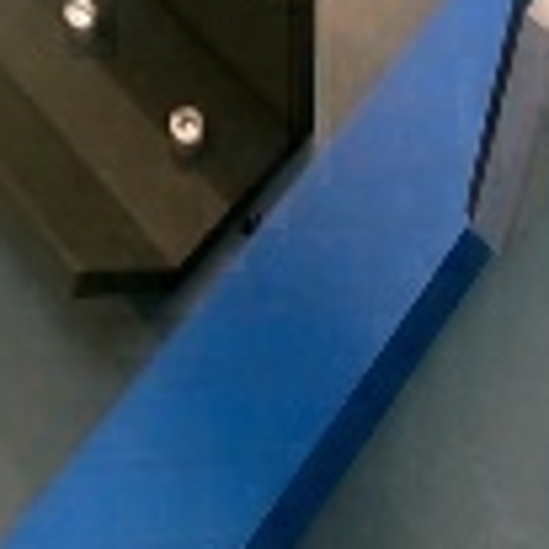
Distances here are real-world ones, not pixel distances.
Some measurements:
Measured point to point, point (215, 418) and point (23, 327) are 0.077 meters apart.
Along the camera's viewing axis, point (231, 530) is 0.171 meters out.
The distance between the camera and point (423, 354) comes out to 0.224 meters.
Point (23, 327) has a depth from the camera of 0.231 meters.
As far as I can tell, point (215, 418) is 0.180 meters from the camera.
